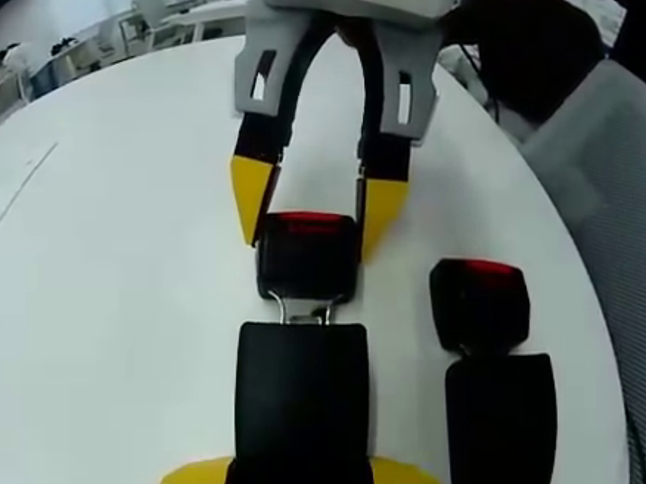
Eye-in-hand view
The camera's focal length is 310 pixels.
Q: Give the 3D distance separating pixel (455, 372) and pixel (64, 164).
[a] 71.5 centimetres
[b] 22.6 centimetres
[c] 40.2 centimetres
A: [c]
Q: Along the viewing direction, how far away is pixel (196, 292)?
[a] 16.0 centimetres
[b] 68.8 centimetres
[c] 33.2 centimetres
A: [a]
Q: how far is pixel (546, 323) from pixel (452, 196) in real life
[a] 11.3 centimetres
[b] 2.7 centimetres
[c] 5.6 centimetres
A: [a]
Q: Check which of pixel (455, 372) and pixel (276, 399) is farther from the camera.
[a] pixel (455, 372)
[b] pixel (276, 399)
A: [a]
Q: If you measured from the camera, would pixel (64, 164) or pixel (546, 323) be closer?
[a] pixel (546, 323)
[b] pixel (64, 164)
A: [a]
Q: Give me the depth of pixel (452, 196).
[a] 6.6 centimetres
[b] 14.9 centimetres
[c] 10.0 centimetres
[d] 22.4 centimetres
A: [d]
